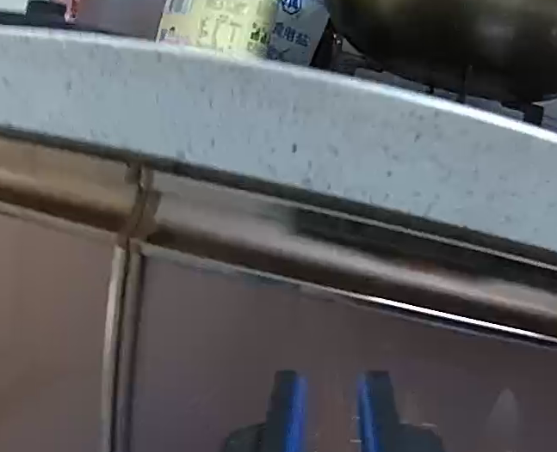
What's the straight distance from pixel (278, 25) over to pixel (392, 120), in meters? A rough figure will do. 0.40m.
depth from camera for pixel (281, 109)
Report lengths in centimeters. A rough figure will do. 19cm.
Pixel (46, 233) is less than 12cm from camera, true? No.
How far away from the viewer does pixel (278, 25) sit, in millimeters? 539mm.
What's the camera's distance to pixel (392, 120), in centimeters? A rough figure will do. 18cm.
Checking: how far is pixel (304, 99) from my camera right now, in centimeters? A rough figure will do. 19cm.
